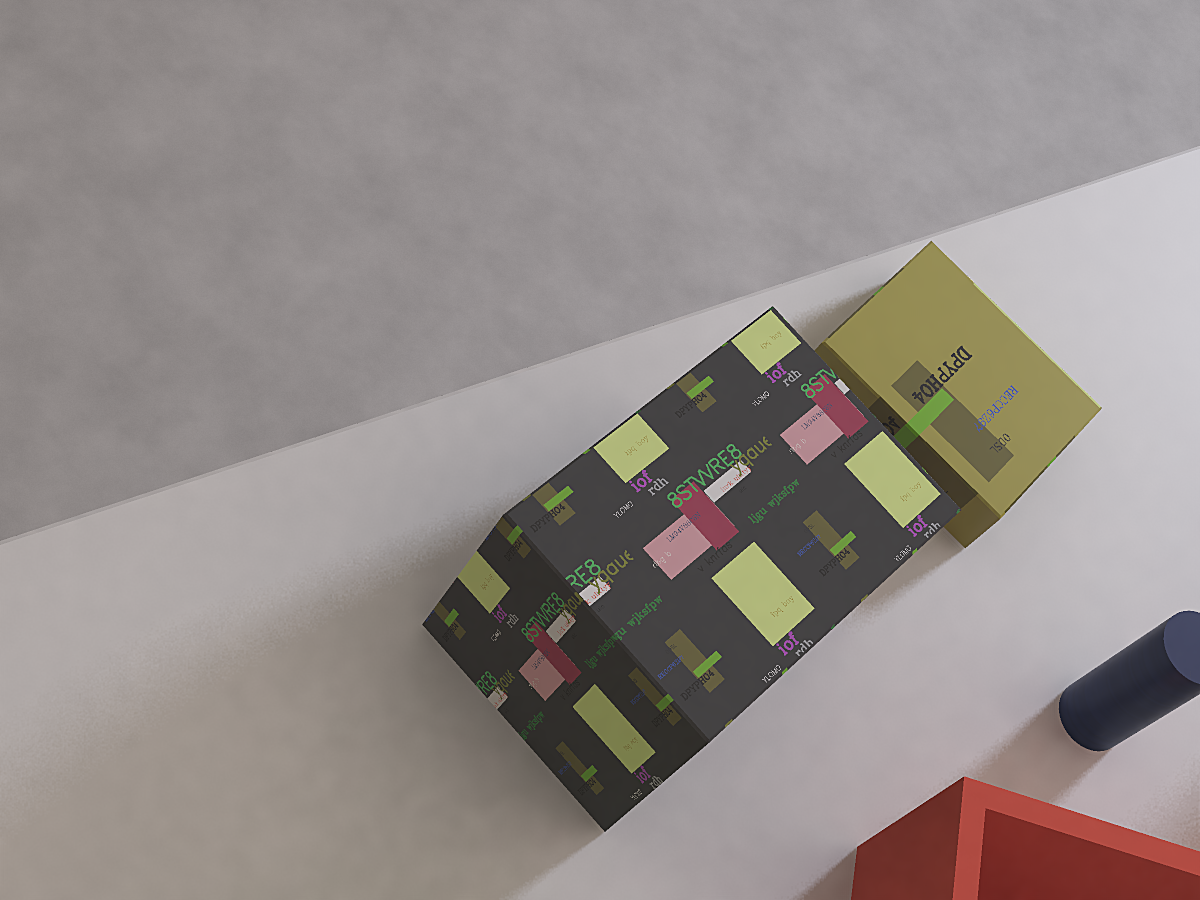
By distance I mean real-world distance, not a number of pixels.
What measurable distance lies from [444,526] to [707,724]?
14.1 cm

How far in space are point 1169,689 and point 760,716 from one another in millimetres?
137

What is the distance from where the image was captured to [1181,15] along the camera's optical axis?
212.7cm

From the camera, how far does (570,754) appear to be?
0.701 meters

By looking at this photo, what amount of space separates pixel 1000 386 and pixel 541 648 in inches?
9.11

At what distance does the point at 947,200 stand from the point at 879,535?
1.267m

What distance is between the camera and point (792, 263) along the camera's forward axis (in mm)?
1828

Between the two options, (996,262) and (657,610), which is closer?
(657,610)

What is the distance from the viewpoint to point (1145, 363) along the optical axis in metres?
0.884

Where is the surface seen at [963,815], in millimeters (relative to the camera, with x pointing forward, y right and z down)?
(674, 110, 111)

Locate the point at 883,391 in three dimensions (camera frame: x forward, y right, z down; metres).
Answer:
(0.796, 0.102, -0.021)

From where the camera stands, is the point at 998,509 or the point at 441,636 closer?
the point at 441,636

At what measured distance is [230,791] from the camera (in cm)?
67.7

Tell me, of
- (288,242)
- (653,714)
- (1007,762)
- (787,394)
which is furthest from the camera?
(288,242)

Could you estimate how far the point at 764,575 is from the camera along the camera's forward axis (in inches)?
26.43

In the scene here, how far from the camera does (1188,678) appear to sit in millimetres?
735

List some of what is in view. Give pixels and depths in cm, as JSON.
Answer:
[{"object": "cylinder", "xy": [1135, 685], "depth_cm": 75.4}]

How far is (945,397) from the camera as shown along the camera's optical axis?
80.5 centimetres
